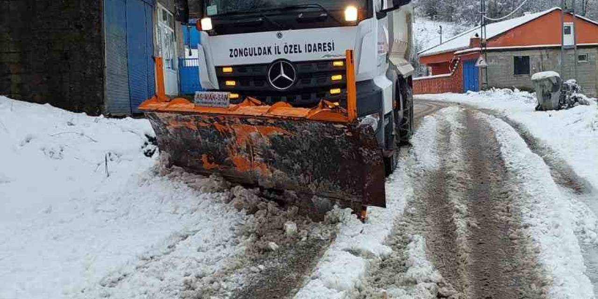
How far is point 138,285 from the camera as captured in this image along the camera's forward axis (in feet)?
12.1

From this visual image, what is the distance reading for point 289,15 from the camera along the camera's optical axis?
18.7ft

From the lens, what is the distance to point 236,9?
604 centimetres

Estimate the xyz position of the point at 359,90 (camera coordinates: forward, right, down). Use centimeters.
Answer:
(585, 67, -65)

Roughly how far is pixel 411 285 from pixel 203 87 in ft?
12.6

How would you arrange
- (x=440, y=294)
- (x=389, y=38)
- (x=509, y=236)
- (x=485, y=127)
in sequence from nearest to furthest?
(x=440, y=294)
(x=509, y=236)
(x=389, y=38)
(x=485, y=127)

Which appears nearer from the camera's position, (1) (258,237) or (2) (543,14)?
(1) (258,237)

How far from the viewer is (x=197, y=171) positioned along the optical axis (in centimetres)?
604

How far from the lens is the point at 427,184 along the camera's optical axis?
644 centimetres

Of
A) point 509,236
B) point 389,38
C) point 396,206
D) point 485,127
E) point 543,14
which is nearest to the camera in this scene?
point 509,236

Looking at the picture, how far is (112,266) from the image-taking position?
13.1 feet

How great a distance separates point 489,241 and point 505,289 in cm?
93

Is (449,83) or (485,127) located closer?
(485,127)

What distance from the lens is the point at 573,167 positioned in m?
6.75

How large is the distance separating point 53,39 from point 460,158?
7600mm

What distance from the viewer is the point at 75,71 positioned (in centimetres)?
991

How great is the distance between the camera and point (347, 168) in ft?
15.9

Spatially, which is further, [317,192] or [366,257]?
[317,192]

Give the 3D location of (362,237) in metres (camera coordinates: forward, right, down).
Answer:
(4.50, 0.54, 0.75)

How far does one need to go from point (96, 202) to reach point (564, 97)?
13.3 meters

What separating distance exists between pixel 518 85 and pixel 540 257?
113 ft

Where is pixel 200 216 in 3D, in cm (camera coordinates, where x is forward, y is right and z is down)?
(510, -95, 64)

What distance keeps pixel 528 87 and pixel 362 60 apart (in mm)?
33052
